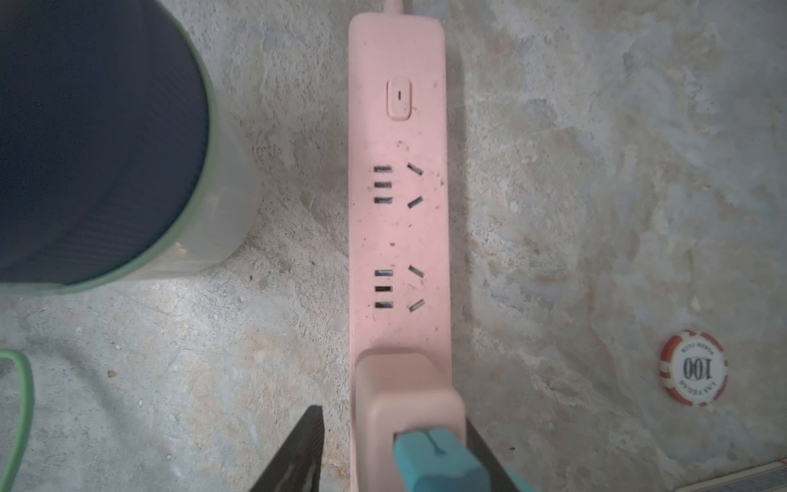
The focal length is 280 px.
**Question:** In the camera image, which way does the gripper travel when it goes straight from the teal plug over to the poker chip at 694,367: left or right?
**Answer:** Right.

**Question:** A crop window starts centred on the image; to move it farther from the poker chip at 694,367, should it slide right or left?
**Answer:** Left.

